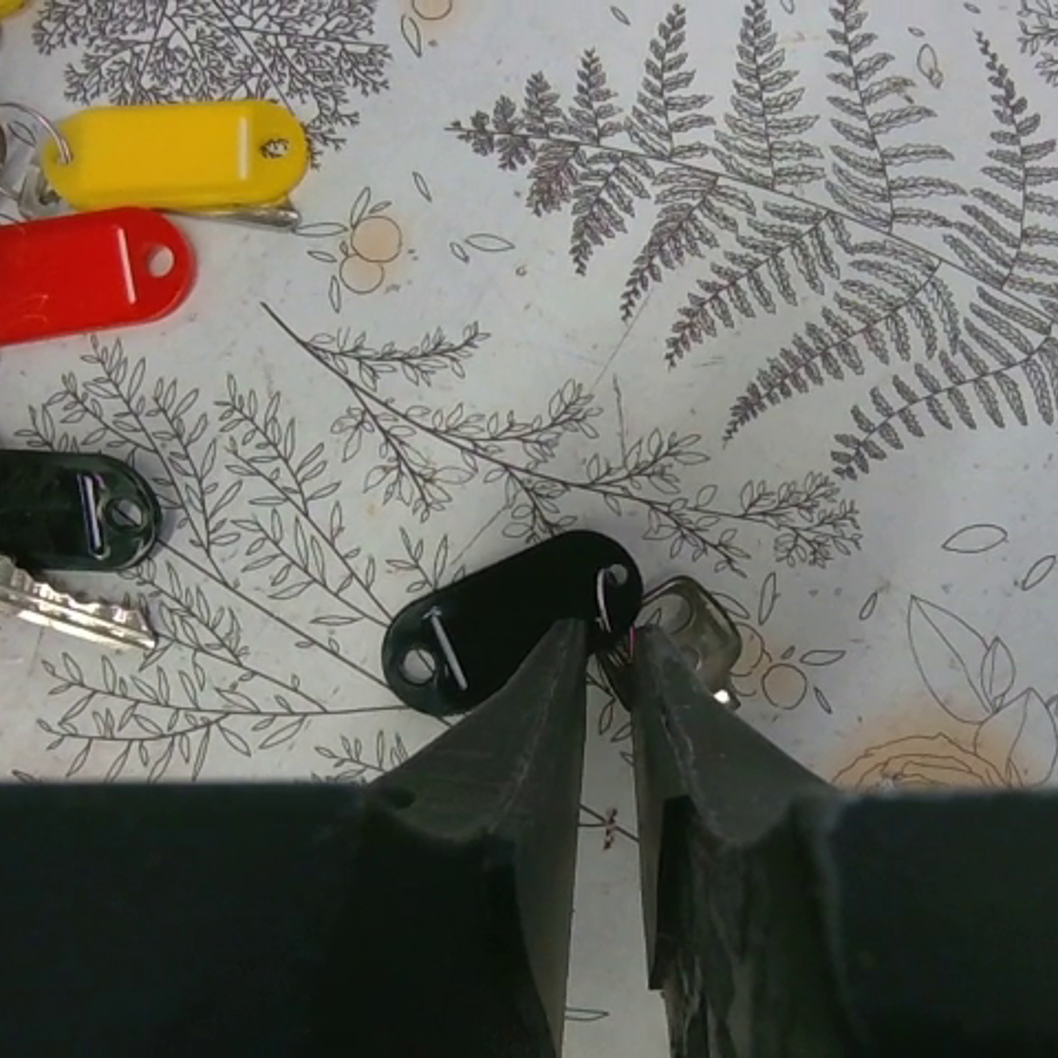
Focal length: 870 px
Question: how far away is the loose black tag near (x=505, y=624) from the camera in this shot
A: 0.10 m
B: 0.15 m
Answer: B

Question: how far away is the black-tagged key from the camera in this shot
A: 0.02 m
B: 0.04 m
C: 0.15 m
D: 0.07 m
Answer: C

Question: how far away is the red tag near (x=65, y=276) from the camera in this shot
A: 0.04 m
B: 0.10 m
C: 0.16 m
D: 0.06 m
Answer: C

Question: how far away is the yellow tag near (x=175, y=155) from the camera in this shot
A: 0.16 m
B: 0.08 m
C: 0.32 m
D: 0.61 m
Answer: A

